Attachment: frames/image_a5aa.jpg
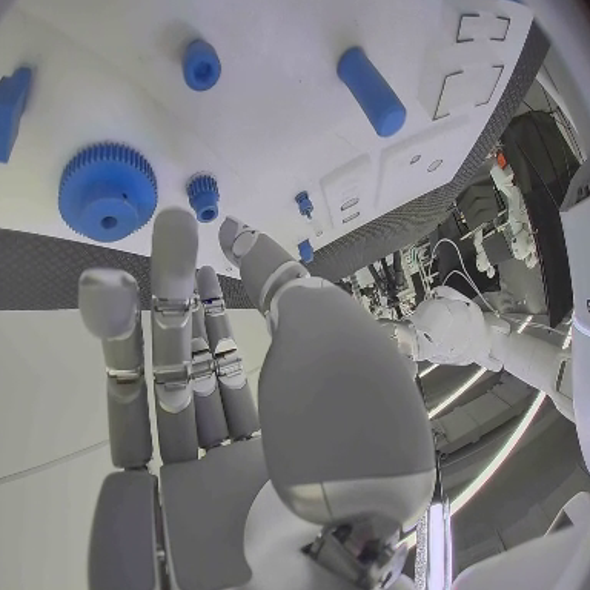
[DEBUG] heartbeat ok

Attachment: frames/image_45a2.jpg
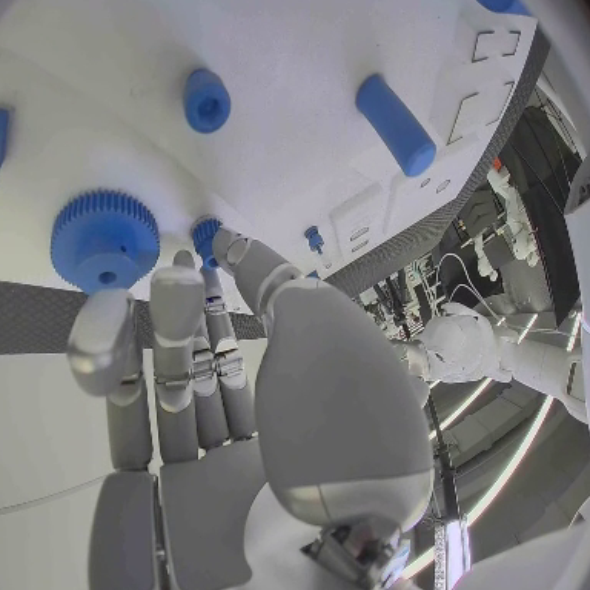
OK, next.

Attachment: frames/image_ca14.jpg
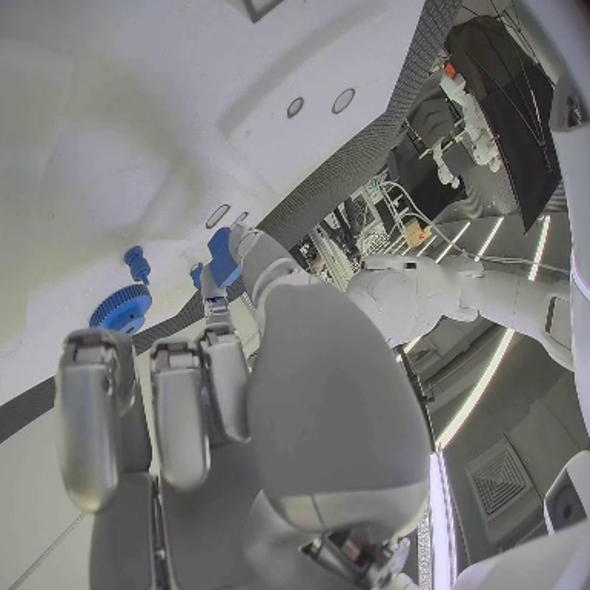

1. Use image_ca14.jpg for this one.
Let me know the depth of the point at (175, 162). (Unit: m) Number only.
0.091
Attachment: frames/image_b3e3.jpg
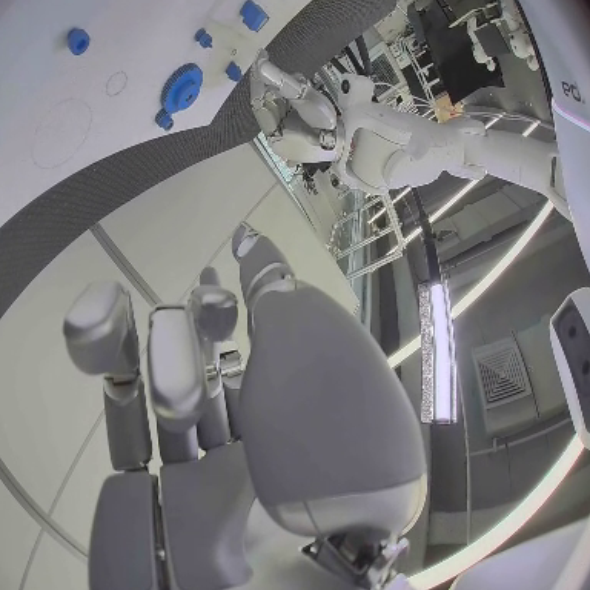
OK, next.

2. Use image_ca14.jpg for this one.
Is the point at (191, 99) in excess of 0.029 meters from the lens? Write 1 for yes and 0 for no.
1
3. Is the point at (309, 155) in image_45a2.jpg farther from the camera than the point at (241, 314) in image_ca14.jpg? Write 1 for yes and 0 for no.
0
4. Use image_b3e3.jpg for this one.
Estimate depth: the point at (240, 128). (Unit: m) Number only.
0.550
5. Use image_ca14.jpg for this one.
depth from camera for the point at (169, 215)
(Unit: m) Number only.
0.119
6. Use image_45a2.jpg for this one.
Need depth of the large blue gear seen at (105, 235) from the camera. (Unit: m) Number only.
0.071
